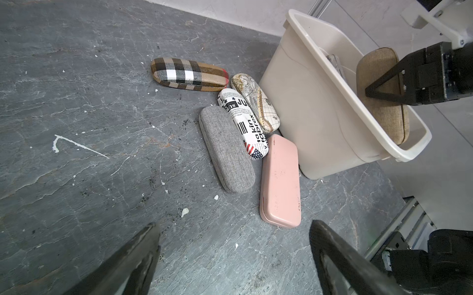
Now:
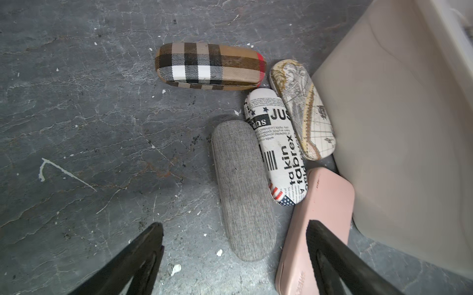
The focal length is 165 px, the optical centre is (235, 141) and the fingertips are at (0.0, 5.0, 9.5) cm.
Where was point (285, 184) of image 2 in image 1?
[254, 141]
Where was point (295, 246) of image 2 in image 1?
[268, 181]
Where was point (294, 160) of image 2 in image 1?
[256, 128]
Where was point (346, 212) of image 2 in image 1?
[294, 160]
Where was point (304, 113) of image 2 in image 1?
[257, 102]
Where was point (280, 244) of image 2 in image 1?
[258, 188]
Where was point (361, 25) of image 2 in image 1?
[279, 50]
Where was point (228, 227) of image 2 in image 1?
[222, 171]
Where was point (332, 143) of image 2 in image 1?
[277, 120]
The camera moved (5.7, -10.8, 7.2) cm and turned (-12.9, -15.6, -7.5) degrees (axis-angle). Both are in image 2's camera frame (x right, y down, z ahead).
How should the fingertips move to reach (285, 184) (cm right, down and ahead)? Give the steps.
In image 1: (254, 141)
Lens distortion: small
With the camera's turn undone = (254, 141) rotated by (12.9, 15.6, 7.5) degrees = (306, 108)
Shift in y = 108 − 184 = -76 px
Pixels from centre = 108 − 141 = -33 px
Depth = (focal length × move down − pixels from centre × move ahead) / shift = (165 × (-10.8) − (-33) × 7.2) / (-76) = (-1782 − (-237.6)) / (-76) = -1544.4 / (-76) = 20.3 cm
Right of the camera ≈ 6.1 cm
Down from the camera ≈ 5.0 cm
Offset = (right, down, depth) − fingertips = (6.1, 5.0, 20.3) − (0.0, 5.0, 9.5) = (6.1, 0.0, 10.8) cm
If I closed now, would that point be between the fingertips? no
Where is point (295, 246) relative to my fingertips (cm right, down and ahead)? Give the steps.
In image 1: (268, 181)
Lens distortion: small
With the camera's turn undone = (268, 181) rotated by (12.9, 15.6, 7.5) degrees = (313, 152)
Shift in y = 152 − 246 = -94 px
Pixels from centre = 152 − 141 = 11 px
Depth = (focal length × move down − pixels from centre × move ahead) / shift = (165 × (-10.8) − 11 × 7.2) / (-94) = (-1782 − 79.2) / (-94) = -1861.2 / (-94) = 19.8 cm
Right of the camera ≈ 7.2 cm
Down from the camera ≈ 11.9 cm
Offset = (right, down, depth) − fingertips = (7.2, 11.9, 19.8) − (0.0, 5.0, 9.5) = (7.2, 6.9, 10.3) cm
If I closed now, would that point be between the fingertips? no
